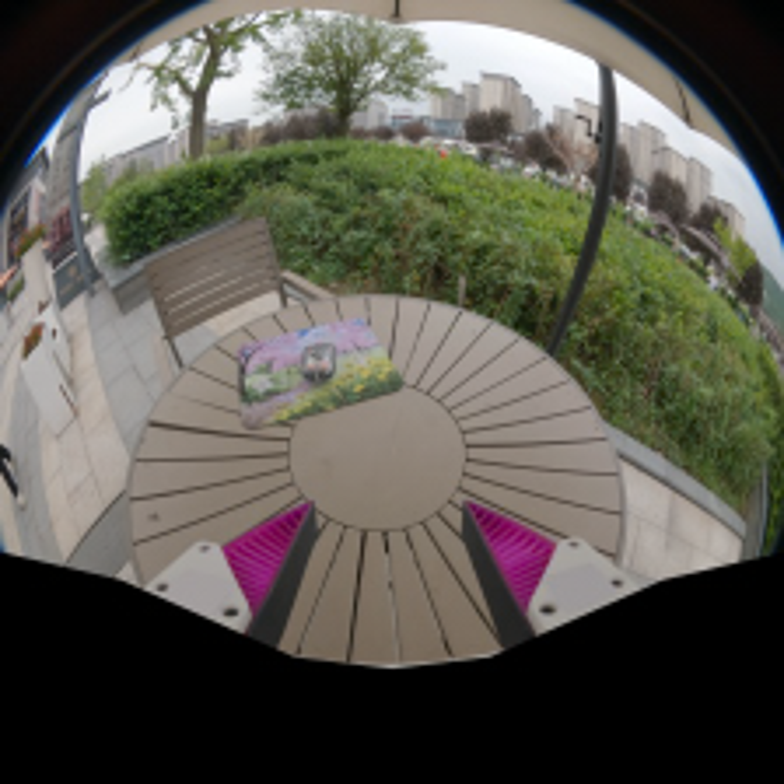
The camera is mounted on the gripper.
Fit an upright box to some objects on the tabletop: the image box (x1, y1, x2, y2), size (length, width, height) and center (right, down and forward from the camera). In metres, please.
1. colorful floral placemat: [238, 318, 402, 430], [0.267, 0.209, 0.027], [-0.142, -0.054, 0.521] m

